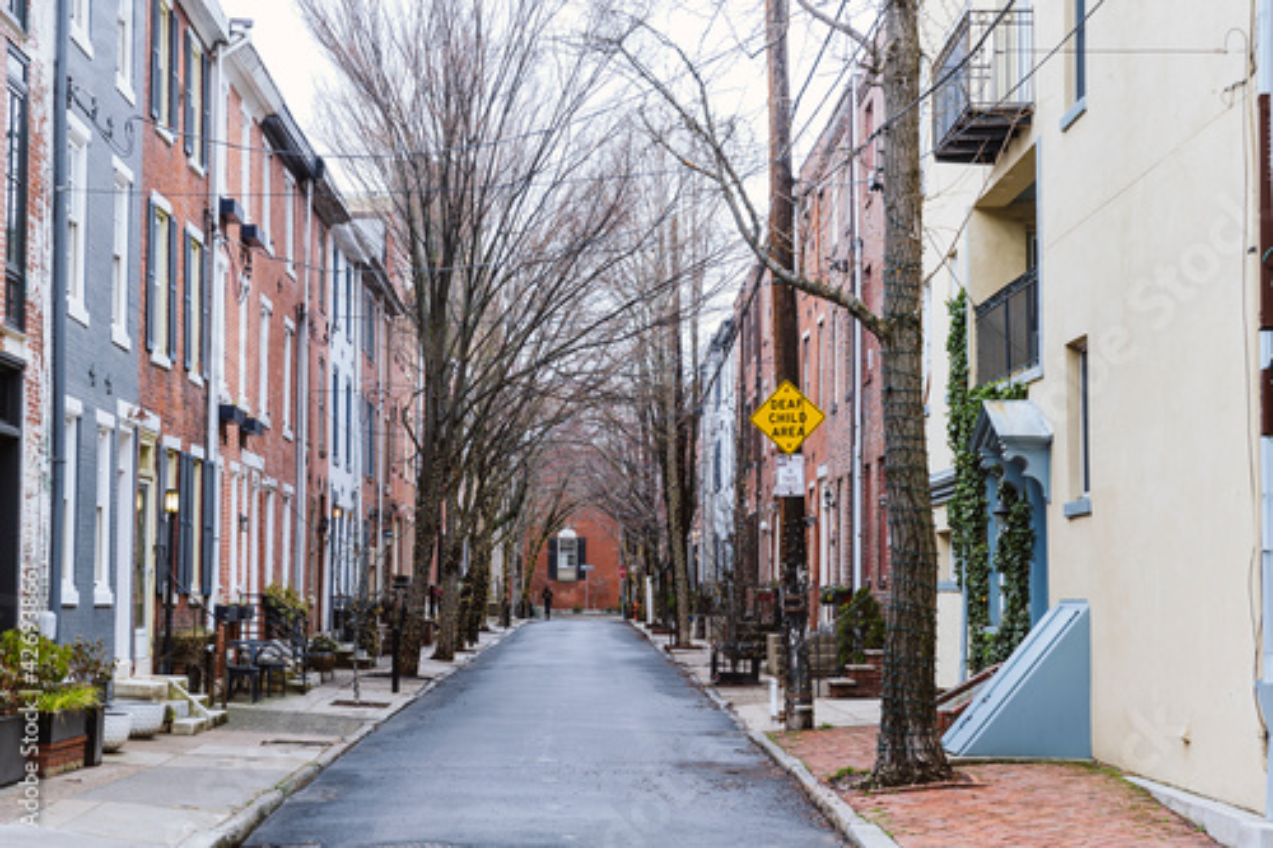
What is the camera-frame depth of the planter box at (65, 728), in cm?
1408.6
